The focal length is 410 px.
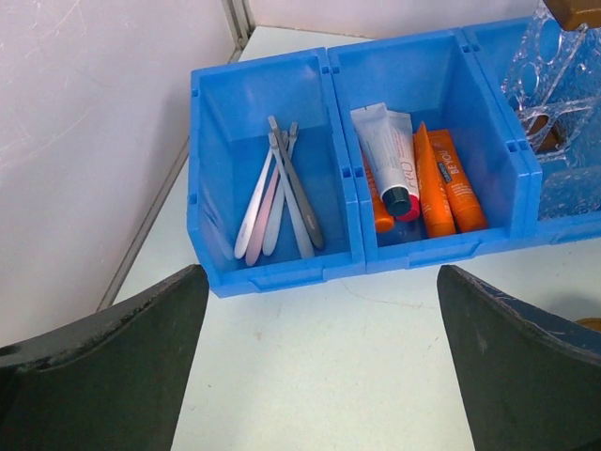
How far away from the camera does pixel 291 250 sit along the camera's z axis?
456 millimetres

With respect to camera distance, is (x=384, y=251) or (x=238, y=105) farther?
(x=238, y=105)

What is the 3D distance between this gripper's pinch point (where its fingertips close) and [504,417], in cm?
7.5

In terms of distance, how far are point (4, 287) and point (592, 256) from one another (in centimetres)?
58.6

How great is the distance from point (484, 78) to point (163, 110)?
0.400m

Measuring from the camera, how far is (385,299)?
42.1cm

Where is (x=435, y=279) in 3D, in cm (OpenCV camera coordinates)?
(14.5, 5.8, 42.5)

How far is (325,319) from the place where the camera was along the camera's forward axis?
0.420 metres

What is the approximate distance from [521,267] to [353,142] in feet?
0.743

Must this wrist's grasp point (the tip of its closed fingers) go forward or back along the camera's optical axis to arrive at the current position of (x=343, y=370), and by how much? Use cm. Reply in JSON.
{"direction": "forward", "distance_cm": 24.4}

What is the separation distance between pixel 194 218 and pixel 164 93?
0.873 ft

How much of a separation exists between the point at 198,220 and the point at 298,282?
0.380 feet

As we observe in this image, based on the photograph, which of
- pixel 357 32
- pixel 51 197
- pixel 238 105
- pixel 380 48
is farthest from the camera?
pixel 357 32

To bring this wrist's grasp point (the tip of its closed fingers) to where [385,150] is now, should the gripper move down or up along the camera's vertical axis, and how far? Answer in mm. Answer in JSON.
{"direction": "up", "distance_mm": 103}

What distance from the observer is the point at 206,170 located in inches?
16.19

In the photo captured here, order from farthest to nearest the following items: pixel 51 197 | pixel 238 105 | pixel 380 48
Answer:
pixel 238 105
pixel 380 48
pixel 51 197

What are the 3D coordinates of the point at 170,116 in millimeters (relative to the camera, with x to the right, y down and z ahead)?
(-179, -151, 570)

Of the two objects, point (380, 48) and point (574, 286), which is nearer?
point (574, 286)

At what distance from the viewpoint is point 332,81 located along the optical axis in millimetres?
424

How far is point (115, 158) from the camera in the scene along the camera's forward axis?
1.601 feet

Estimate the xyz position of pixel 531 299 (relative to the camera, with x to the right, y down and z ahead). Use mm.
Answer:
(238, 76, 400)

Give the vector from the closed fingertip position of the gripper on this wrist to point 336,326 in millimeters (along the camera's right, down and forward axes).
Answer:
(30, 85, 266)

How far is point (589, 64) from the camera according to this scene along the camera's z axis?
0.384 metres

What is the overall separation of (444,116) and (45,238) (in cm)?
47.2

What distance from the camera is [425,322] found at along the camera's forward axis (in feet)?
1.326

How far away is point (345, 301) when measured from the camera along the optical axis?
427 millimetres

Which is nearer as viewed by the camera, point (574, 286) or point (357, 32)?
point (574, 286)
